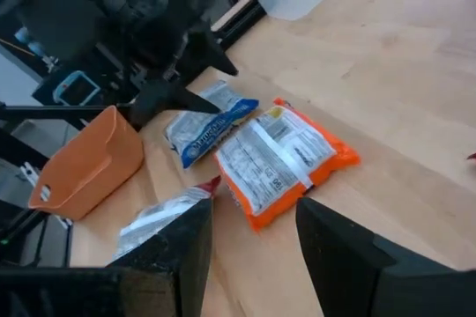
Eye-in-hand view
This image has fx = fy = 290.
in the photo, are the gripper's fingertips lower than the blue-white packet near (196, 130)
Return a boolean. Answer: true
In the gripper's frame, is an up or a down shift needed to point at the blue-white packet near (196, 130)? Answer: down
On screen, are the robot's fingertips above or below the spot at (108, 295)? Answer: above
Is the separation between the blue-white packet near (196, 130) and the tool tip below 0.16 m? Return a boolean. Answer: false
